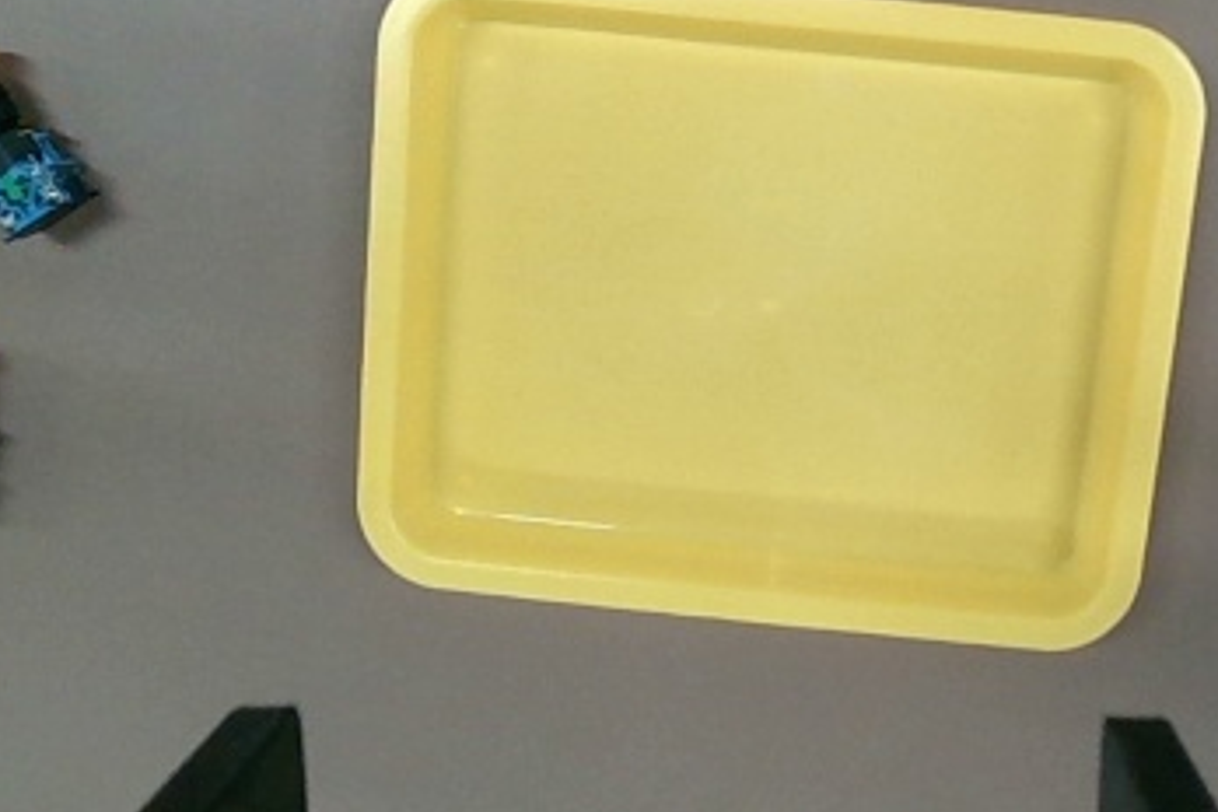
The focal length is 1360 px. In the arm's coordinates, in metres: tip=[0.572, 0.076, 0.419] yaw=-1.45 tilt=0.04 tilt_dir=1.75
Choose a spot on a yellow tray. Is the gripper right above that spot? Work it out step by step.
Yellow tray: at (782, 309)
Where the gripper would land: (812, 280)
Error right in the picture ≈ -0.013 m
Error up in the picture ≈ -0.013 m
Picture right, in the arm's axes = (cos(yaw), sin(yaw)) = (cos(-1.45), sin(-1.45)) = (0.121, -0.993)
Picture up, in the arm's axes = (-sin(yaw), cos(yaw)) = (0.993, 0.121)
Move = error right × picture right + error up × picture up = -0.013 × (0.121, -0.993) + (-0.013) × (0.993, 0.121) = (-0.014, 0.011) m
Target = tip + move = (0.572, 0.076) + (-0.014, 0.011) = (0.558, 0.087) m
Length of the move = √((-0.014)² + 0.011²) = 0.018 m
Lined up (within 0.02 m)? 0.018 < 0.02, so yes
